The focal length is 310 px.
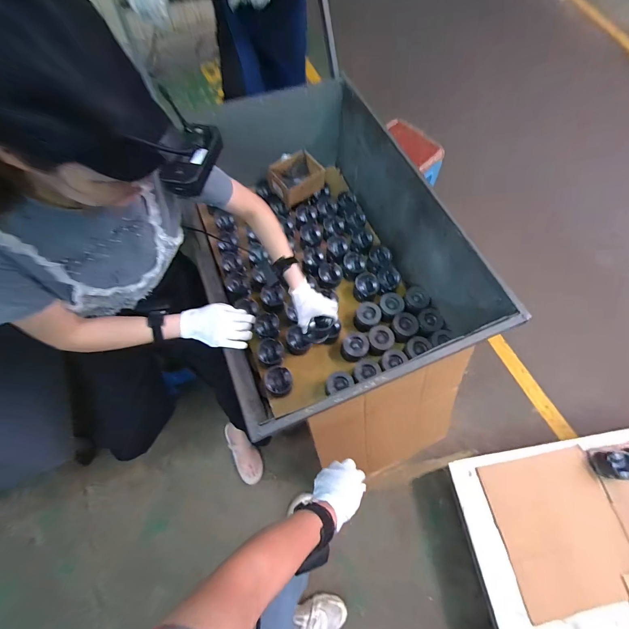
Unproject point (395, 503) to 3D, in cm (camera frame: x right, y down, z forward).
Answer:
(30.5, 71.1, 115.9)

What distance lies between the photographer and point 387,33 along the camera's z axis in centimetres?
144.3

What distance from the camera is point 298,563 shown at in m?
0.411

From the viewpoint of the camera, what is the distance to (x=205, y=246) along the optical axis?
115.1 centimetres

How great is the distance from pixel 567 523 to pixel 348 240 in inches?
48.38

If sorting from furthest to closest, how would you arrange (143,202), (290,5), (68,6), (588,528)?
(290,5) > (588,528) > (143,202) > (68,6)

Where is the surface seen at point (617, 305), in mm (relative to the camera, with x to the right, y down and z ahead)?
(1533, -46, 1560)

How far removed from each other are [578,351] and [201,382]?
1.811 m

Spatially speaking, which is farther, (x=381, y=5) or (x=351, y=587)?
(x=381, y=5)

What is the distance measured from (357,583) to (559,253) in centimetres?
178.4

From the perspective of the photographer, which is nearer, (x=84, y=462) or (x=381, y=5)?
(x=84, y=462)

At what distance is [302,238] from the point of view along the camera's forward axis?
4.198 ft

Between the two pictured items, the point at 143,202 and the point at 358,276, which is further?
the point at 358,276

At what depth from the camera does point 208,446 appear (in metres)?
1.289

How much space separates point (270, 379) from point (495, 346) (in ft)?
3.599

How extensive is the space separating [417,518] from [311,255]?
3.554ft

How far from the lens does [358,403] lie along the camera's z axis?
852mm

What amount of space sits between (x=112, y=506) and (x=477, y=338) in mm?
1408

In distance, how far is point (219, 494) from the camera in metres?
1.311

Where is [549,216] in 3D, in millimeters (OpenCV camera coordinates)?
(1225, -512, 1610)

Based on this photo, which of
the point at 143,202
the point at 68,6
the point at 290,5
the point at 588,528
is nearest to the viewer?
the point at 68,6

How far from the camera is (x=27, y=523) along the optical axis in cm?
108.2

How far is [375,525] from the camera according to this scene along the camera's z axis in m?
1.126
